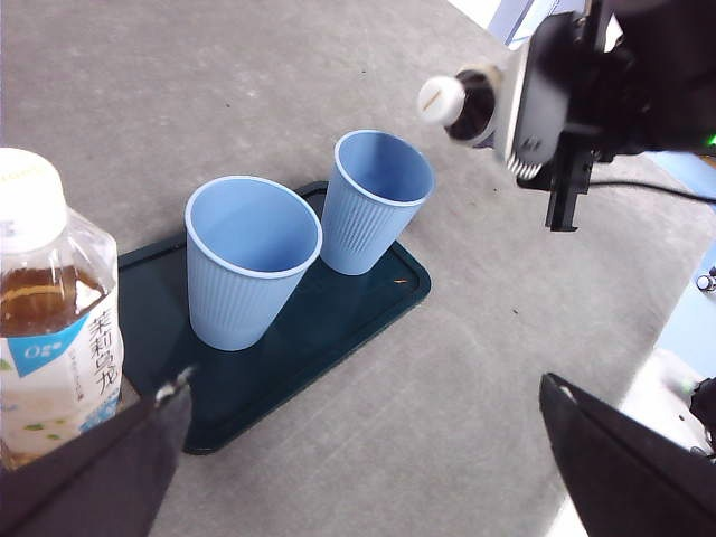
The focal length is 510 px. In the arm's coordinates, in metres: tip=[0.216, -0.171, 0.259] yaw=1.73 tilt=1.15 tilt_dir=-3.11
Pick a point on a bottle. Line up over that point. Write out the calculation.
Bottle: at (60, 338)
Going straight down, the gripper lands: below the picture
Offset right in the picture ~ -0.094 m
Offset up in the picture ~ 0.043 m
Picture right, in the arm's axes = (cos(yaw), sin(yaw)) = (cos(1.73), sin(1.73)) = (-0.159, 0.987)
Picture up, in the arm's axes = (-sin(yaw), cos(yaw)) = (-0.987, -0.159)
Move = offset right * picture right + offset up * picture up = -0.094 * (-0.159, 0.987) + 0.043 * (-0.987, -0.159) = (-0.027, -0.100) m
Target = tip + move = (0.216, -0.171) + (-0.027, -0.100) = (0.189, -0.271) m
Distance to move = sqrt((-0.027)**2 + (-0.100)**2) = 0.104 m
Already lined up (within 0.02 m)? 0.104 >= 0.02, so no
